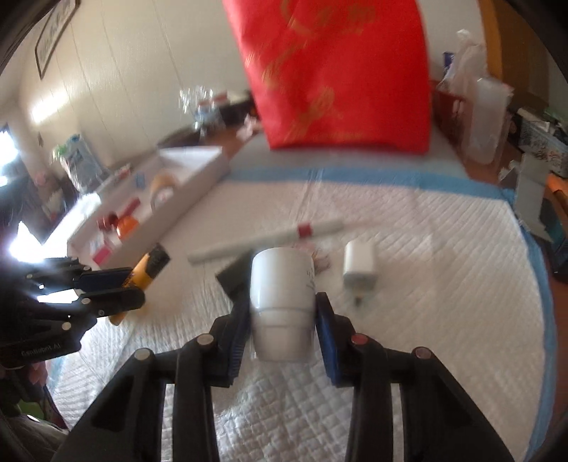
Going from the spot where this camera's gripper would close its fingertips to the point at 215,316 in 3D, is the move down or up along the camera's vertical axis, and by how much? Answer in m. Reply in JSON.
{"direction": "down", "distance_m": 0.028}

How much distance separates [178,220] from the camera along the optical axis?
0.281 metres

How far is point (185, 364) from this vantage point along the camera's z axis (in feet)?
0.200

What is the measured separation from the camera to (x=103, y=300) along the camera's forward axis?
10.8cm

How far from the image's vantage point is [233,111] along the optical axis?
0.494 metres

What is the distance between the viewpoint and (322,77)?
22.3 cm

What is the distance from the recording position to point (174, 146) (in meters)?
0.468

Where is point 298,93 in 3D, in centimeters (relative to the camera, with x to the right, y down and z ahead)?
(2.2, -20.0, 25.2)

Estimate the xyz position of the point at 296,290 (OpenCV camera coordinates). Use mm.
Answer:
(7, 24, 103)

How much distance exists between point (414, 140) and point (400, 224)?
0.149m

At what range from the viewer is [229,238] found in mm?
232

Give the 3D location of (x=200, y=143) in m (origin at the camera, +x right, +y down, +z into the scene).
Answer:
(-0.214, -0.253, 0.504)

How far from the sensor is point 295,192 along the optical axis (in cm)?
26.1

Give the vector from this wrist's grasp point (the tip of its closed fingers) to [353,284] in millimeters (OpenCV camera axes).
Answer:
(51, -4, 23)

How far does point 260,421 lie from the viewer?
0.108 meters

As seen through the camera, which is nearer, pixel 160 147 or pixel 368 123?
pixel 368 123

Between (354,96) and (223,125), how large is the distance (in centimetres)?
40.2

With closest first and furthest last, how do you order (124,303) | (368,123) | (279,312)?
(279,312)
(124,303)
(368,123)

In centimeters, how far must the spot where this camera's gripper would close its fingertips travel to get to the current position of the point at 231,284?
5.7

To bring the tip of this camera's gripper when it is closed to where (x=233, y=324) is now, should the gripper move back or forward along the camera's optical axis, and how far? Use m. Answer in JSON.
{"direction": "back", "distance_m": 0.041}

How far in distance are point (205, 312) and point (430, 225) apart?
0.229 metres

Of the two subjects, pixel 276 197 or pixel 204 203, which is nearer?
pixel 276 197

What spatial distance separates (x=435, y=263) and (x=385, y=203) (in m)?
0.087

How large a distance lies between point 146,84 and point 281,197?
103.3 cm

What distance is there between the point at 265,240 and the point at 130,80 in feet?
3.897

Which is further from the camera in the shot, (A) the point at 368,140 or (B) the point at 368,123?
(A) the point at 368,140

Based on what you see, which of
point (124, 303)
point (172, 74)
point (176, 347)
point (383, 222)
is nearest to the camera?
point (124, 303)
